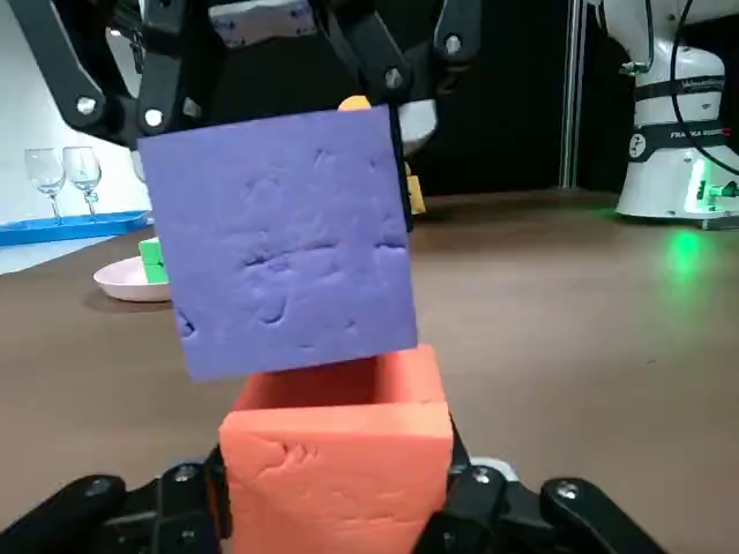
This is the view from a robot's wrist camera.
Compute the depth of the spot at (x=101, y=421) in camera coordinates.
roughly 24 centimeters
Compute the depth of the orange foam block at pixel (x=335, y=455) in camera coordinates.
roughly 10 centimeters
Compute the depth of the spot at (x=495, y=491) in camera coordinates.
roughly 10 centimeters
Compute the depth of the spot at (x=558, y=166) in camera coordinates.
roughly 135 centimeters
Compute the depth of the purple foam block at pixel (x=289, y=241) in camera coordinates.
roughly 9 centimeters
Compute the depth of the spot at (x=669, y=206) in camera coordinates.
roughly 67 centimeters
